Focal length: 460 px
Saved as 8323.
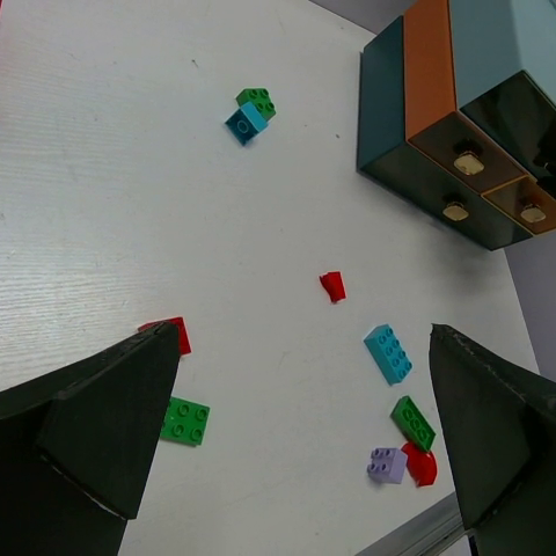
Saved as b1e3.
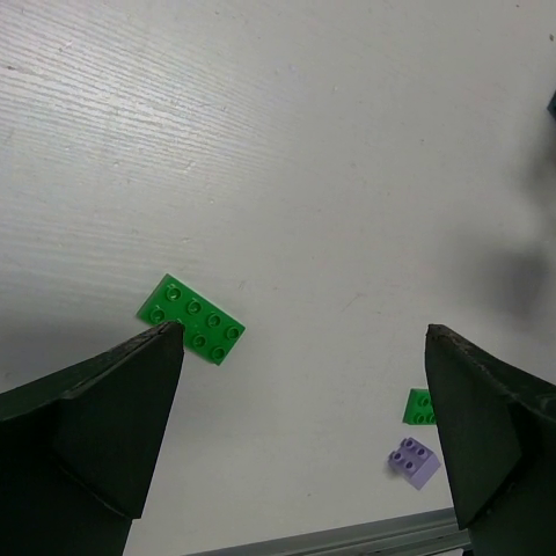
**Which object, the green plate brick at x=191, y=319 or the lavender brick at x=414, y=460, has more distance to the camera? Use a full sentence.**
Of the green plate brick at x=191, y=319 and the lavender brick at x=414, y=460, the more remote from the camera is the lavender brick.

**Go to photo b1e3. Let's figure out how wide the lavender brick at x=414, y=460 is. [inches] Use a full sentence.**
The real width of the lavender brick at x=414, y=460 is roughly 1.4 inches.

